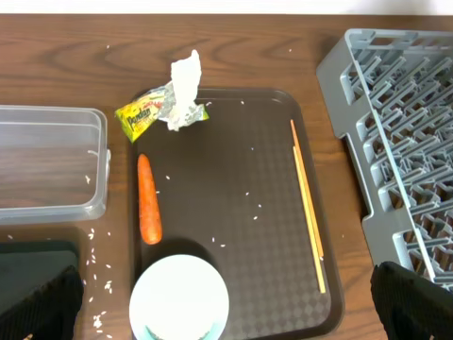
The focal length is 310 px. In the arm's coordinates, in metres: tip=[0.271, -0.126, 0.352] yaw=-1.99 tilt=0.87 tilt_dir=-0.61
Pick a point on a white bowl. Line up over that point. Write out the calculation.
White bowl: pixel (180, 291)
Where the gripper would land: (168, 291)
Error right in the image ≈ 0.015 m
Error up in the image ≈ 0.000 m
Image right, in the arm's axes = (cos(yaw), sin(yaw)) = (cos(-1.99), sin(-1.99)) = (-0.407, -0.913)
Image up, in the arm's axes = (-sin(yaw), cos(yaw)) = (0.913, -0.407)
Move = error right × image right + error up × image up = 0.015 × (-0.407, -0.913) + 0.000 × (0.913, -0.407) = (-0.006, -0.014) m
Goal = tip + move = (0.271, -0.126) + (-0.006, -0.014) = (0.265, -0.140) m
Distance to move = √((-0.006)² + (-0.014)²) = 0.015 m
Lined up to begin with (within 0.02 m)? 0.015 < 0.02, so yes
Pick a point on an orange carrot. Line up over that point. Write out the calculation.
Orange carrot: pixel (151, 227)
Where the gripper would land: (168, 291)
Error right in the image ≈ -0.030 m
Error up in the image ≈ 0.081 m
Image right, in the arm's axes = (cos(yaw), sin(yaw)) = (cos(-1.99), sin(-1.99)) = (-0.407, -0.913)
Image up, in the arm's axes = (-sin(yaw), cos(yaw)) = (0.913, -0.407)
Move = error right × image right + error up × image up = -0.030 × (-0.407, -0.913) + 0.081 × (0.913, -0.407) = (0.086, -0.006) m
Goal = tip + move = (0.271, -0.126) + (0.086, -0.006) = (0.357, -0.132) m
Distance to move = √(0.086² + (-0.006)²) = 0.086 m
Lined up to begin with (within 0.02 m)? 0.086 ≥ 0.02, so no
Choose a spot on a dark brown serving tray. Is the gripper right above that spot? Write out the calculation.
Dark brown serving tray: pixel (224, 160)
Where the gripper would land: (168, 291)
Error right in the image ≈ 0.073 m
Error up in the image ≈ 0.201 m
Image right, in the arm's axes = (cos(yaw), sin(yaw)) = (cos(-1.99), sin(-1.99)) = (-0.407, -0.913)
Image up, in the arm's axes = (-sin(yaw), cos(yaw)) = (0.913, -0.407)
Move = error right × image right + error up × image up = 0.073 × (-0.407, -0.913) + 0.201 × (0.913, -0.407) = (0.154, -0.148) m
Goal = tip + move = (0.271, -0.126) + (0.154, -0.148) = (0.425, -0.274) m
Distance to move = √(0.154² + (-0.148)²) = 0.214 m
Lined up (within 0.02 m)? 0.214 ≥ 0.02, so no
